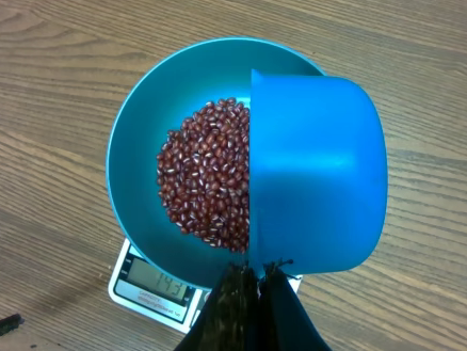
Prompt: Determine the axial distance between the fingertips and the scale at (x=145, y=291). Measure in m. Round it.
Response: 0.15 meters.

Prompt: Which way, and how far, should the hand shift sideways to be centered on the scale in m? Round it.
Response: Left: 0.10 meters.

Prompt: The bowl at (x=203, y=75) sits on which side of the fingers, left or right?
Response: Left.

